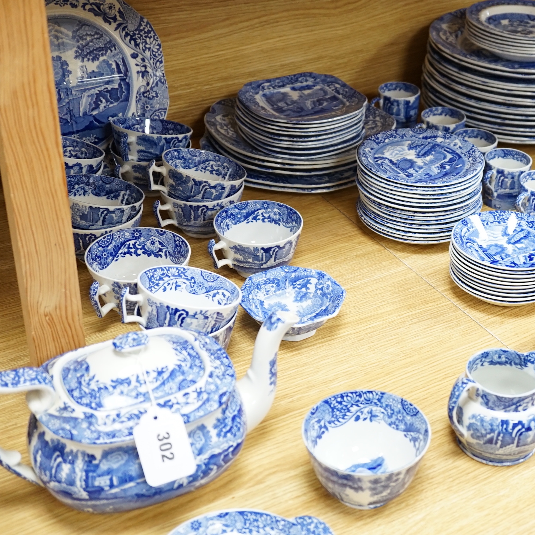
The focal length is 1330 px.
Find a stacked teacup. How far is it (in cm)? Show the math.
Position in the image: (195, 188)
Endpoints: (154, 209), (241, 166)
Span in pixels = sqrt((241 - 154)^2 + (209 - 166)^2) = 97 px
Real span: about 11.2 cm
Depth = focal length * real span / span in pixels = 1330 * 11.2 / 97 = 153.6 cm
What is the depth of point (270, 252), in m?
1.454
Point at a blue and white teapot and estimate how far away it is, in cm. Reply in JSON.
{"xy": [115, 404], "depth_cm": 113.4}
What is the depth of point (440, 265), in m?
1.541
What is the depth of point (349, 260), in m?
1.536
